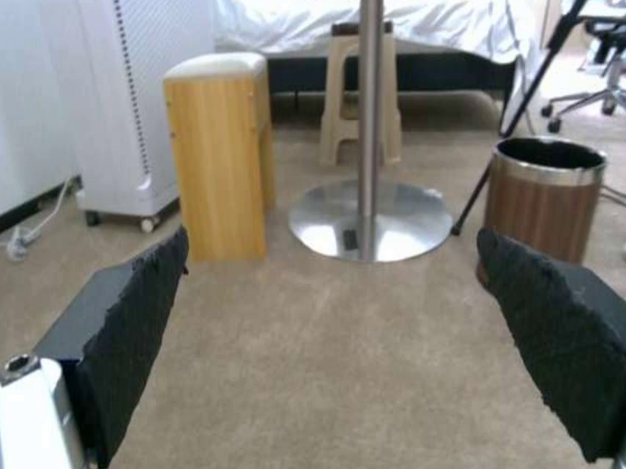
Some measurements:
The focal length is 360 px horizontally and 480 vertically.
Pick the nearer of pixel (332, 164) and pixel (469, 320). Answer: pixel (469, 320)
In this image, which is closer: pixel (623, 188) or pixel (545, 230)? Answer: pixel (545, 230)
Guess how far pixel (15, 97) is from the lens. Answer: 51.5 inches
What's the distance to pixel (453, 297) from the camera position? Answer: 35.3 inches
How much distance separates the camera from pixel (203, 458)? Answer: 23.0 inches
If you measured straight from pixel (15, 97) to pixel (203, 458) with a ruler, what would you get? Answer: 53.7 inches
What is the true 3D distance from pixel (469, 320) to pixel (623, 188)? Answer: 40.7 inches
